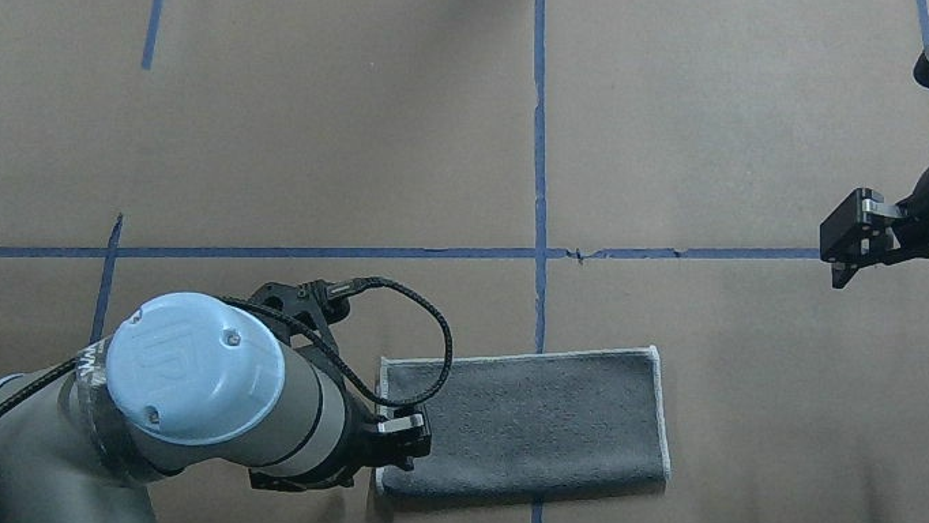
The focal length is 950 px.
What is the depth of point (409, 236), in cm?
90.2
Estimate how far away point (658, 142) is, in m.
0.941
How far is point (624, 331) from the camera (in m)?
0.870
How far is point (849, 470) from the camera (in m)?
0.826
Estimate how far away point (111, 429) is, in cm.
49.3
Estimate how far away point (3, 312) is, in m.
0.871
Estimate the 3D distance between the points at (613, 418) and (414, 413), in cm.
20.6
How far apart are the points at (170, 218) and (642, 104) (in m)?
0.471
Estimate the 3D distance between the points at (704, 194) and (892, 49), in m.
0.264
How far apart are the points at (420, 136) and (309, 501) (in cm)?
37.2
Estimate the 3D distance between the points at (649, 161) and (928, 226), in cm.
37.8
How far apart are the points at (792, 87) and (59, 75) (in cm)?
74.8
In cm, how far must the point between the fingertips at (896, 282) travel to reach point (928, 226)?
12.2
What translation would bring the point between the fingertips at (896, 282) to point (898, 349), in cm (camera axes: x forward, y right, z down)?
14.3, 5.2, 4.8
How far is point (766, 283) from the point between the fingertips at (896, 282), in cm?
18.0
